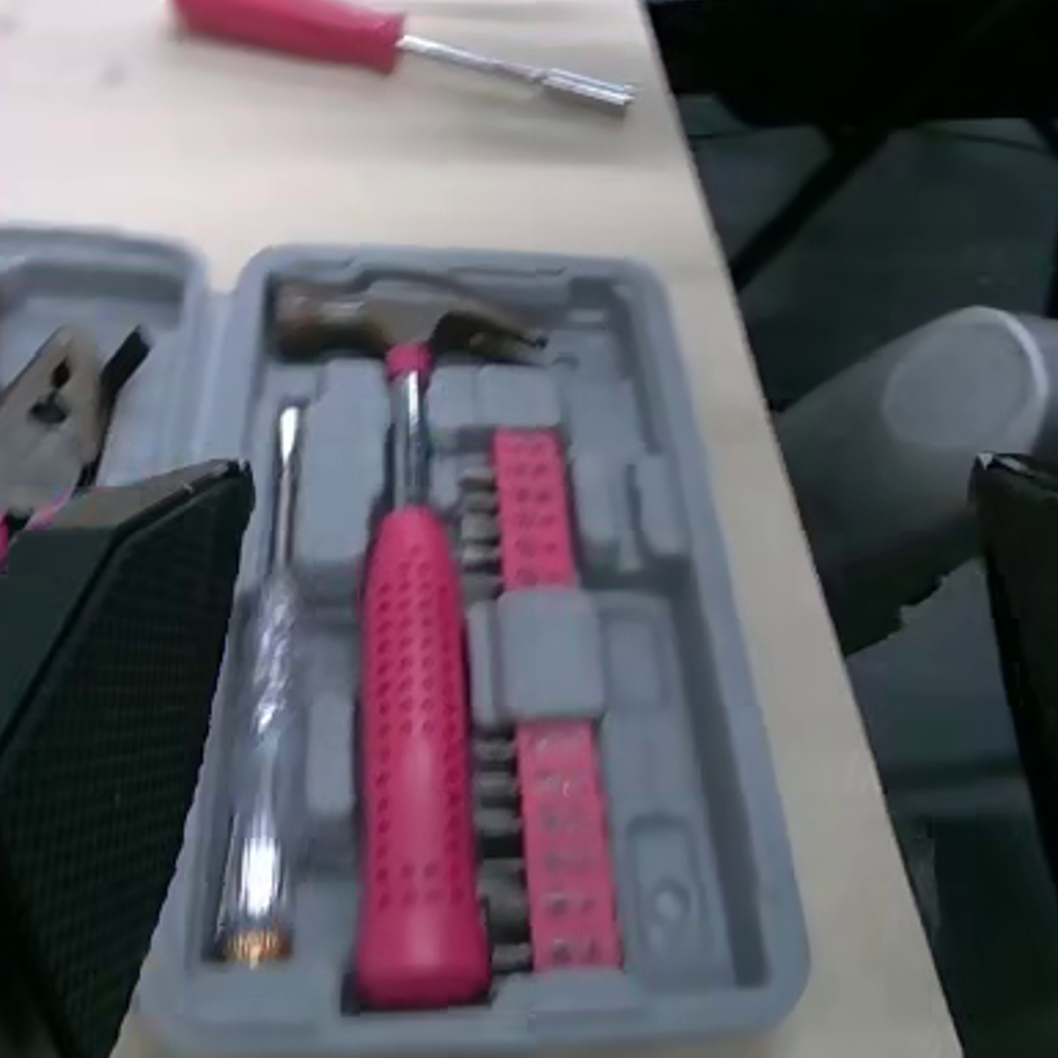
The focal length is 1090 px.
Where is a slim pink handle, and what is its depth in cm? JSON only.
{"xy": [421, 935], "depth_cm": 18.6}
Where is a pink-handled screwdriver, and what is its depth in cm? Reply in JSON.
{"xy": [234, 6], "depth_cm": 37.8}
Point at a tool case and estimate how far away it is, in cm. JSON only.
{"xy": [605, 633], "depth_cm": 24.1}
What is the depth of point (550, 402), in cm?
26.7
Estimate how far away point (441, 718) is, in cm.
21.5
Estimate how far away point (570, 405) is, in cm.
27.7
